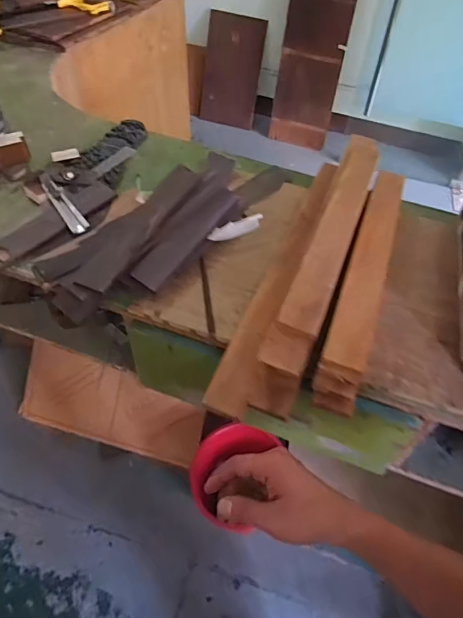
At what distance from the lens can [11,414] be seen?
1.63 meters

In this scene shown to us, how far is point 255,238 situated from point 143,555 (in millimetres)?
1113

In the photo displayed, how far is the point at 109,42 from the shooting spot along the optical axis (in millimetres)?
1357

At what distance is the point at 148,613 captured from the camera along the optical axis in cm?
136.6

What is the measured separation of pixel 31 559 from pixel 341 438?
1162 millimetres

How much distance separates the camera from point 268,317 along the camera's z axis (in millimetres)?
637

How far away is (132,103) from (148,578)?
1601mm

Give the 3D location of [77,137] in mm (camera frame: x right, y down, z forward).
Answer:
(-328, -374, 897)

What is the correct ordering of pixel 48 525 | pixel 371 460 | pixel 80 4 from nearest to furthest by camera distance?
pixel 371 460 < pixel 80 4 < pixel 48 525

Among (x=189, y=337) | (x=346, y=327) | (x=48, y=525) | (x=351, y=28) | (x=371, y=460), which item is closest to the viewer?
(x=346, y=327)

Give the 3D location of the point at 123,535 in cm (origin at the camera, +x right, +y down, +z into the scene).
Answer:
(-30.9, 65.5, 146.1)

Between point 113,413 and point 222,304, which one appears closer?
point 222,304

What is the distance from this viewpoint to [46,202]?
784 millimetres

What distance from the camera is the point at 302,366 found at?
22.04 inches

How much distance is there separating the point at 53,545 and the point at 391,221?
1384 millimetres

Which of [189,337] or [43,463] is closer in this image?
[189,337]

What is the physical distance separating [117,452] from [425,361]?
1.20 metres

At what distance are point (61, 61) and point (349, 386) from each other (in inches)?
49.60

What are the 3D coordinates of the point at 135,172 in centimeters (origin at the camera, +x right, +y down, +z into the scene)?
(-19.7, -28.7, 86.4)

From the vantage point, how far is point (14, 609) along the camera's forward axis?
1392 millimetres

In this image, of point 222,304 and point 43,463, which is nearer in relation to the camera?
point 222,304

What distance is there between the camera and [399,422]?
613 millimetres

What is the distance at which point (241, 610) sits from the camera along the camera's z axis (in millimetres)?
1370
